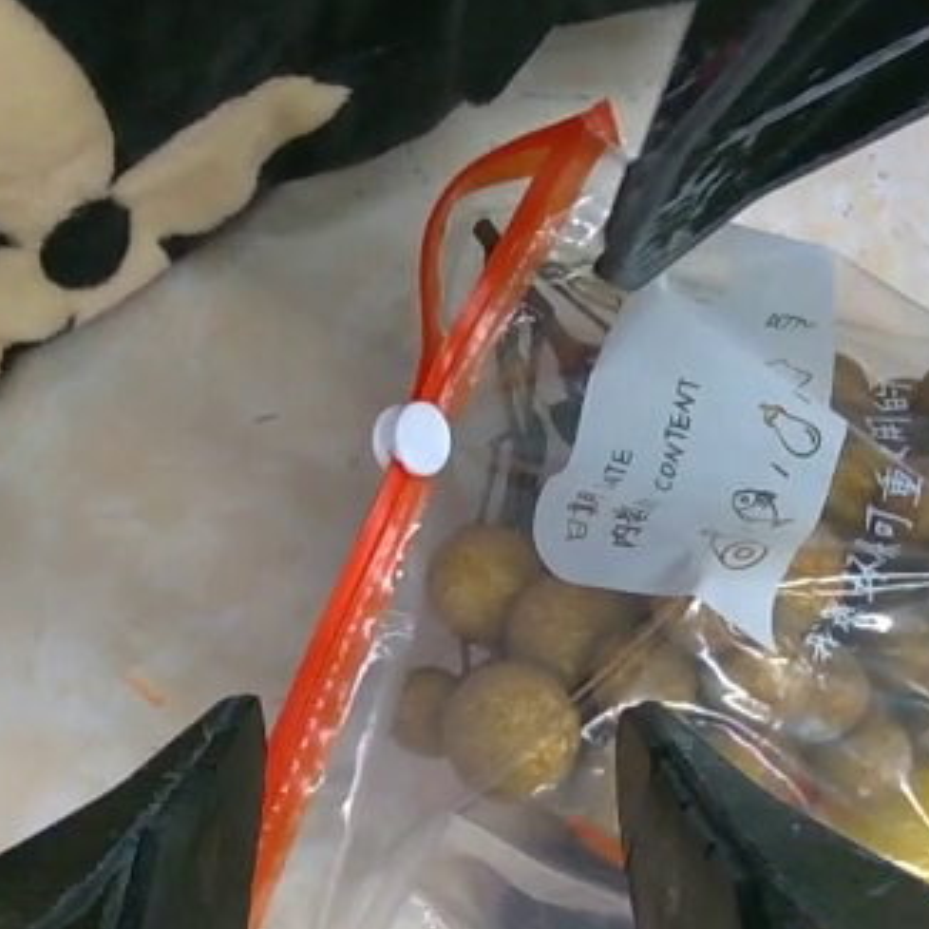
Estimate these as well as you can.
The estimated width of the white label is 5 cm.
